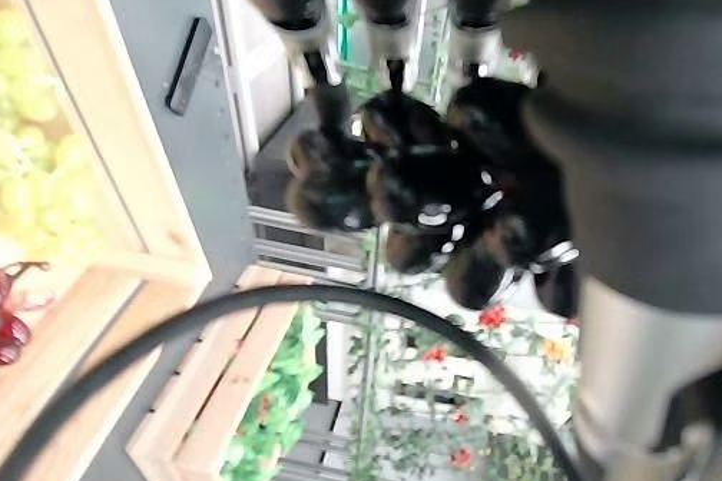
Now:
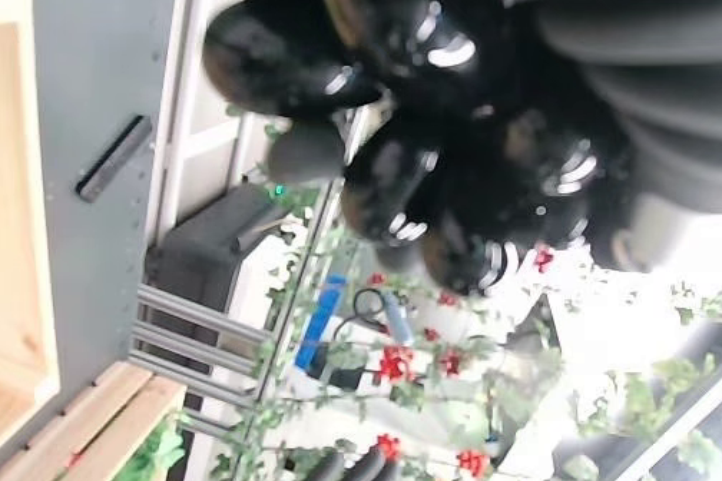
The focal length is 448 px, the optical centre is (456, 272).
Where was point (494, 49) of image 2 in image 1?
moved
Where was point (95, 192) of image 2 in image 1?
[182, 104]
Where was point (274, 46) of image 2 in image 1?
moved
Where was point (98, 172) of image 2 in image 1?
[179, 83]
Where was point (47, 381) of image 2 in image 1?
[200, 269]
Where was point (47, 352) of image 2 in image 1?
[191, 243]
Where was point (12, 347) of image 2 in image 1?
[162, 245]
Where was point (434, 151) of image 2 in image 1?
moved
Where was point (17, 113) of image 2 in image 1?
[90, 2]
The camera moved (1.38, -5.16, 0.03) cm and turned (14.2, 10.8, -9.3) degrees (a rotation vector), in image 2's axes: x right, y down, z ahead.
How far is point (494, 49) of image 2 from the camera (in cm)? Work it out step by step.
In image 1: it moved, so can't triangulate
Estimated depth ≈ 8.0 cm
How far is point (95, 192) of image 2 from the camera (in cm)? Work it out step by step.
In image 1: (182, 104)
Lens distortion: small
Corrected for the turn = (182, 104) rotated by (-14.2, -10.8, 9.3) degrees = (103, 157)
Shift in y = 157 - 192 = -35 px
Pixels from centre = 157 - 272 = -115 px
Depth = (focal length * move down - pixels from centre * move ahead) / shift = (448 * (-5.16) - (-115) * 0.03) / (-35) = (-2311.68 - (-3.45)) / (-35) = -2308.23 / (-35) = 65.9 cm
